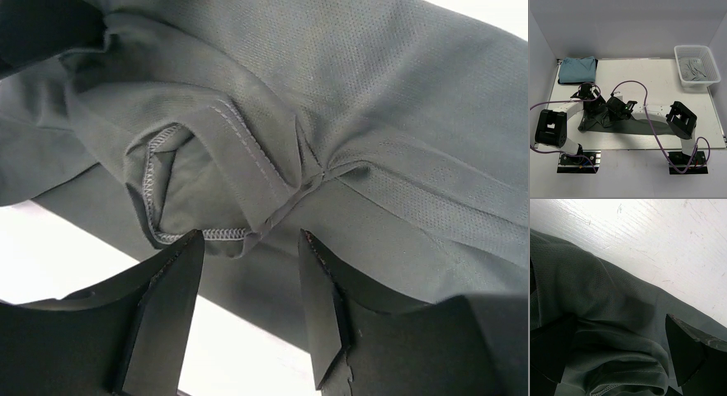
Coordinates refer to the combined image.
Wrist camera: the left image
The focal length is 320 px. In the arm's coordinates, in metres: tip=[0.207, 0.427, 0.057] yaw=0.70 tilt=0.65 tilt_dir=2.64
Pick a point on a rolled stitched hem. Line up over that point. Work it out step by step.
Rolled stitched hem: at (222, 234)
Going straight down, the gripper lands at: (271, 213)
Gap right in the image ≈ -0.031 m
Gap up in the image ≈ -0.016 m
Image right, in the arm's axes = (cos(yaw), sin(yaw)) = (cos(0.70), sin(0.70)) = (0.765, 0.644)
Image up, in the arm's axes = (-sin(yaw), cos(yaw)) = (-0.644, 0.765)
Move = gap right * image right + gap up * image up = -0.031 * (0.765, 0.644) + (-0.016) * (-0.644, 0.765) = (-0.013, -0.032) m
Target = tip + move = (0.207, 0.427) + (-0.013, -0.032) = (0.194, 0.395) m
Length of the move = sqrt((-0.013)^2 + (-0.032)^2) = 0.035 m
Lined up already (within 0.02 m)? 0.035 >= 0.02, so no
